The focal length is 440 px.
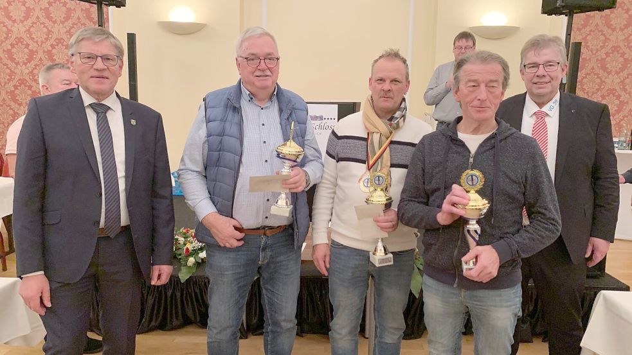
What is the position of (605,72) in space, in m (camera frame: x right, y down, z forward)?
(3.70, -1.34, 5.64)

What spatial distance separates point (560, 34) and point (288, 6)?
127 inches

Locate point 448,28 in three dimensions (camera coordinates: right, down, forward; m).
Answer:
(1.56, -1.75, 5.20)

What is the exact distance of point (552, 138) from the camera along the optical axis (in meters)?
1.90

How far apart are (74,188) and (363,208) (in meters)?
1.04

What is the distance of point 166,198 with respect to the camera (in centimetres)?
179

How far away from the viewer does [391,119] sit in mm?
1808

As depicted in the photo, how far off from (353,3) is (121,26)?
2.79 metres

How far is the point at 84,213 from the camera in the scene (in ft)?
5.14

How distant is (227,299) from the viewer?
73.2 inches

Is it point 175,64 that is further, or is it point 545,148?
point 175,64

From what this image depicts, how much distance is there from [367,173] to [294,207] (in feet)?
1.13

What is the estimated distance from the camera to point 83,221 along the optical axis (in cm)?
157

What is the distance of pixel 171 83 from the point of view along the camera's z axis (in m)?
5.40

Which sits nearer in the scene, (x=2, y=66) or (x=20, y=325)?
(x=20, y=325)

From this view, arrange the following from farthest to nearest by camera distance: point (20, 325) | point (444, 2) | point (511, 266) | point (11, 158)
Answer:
point (444, 2) > point (11, 158) > point (20, 325) > point (511, 266)

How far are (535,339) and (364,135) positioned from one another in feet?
6.87

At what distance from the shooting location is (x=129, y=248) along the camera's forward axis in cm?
170

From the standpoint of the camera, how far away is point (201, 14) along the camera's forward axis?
520 cm

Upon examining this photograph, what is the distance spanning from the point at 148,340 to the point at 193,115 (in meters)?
3.29

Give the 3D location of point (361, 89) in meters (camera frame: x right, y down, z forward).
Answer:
(0.57, -1.10, 5.54)

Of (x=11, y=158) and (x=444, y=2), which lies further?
(x=444, y=2)

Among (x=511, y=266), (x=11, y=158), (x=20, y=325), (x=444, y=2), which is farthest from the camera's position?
(x=444, y=2)
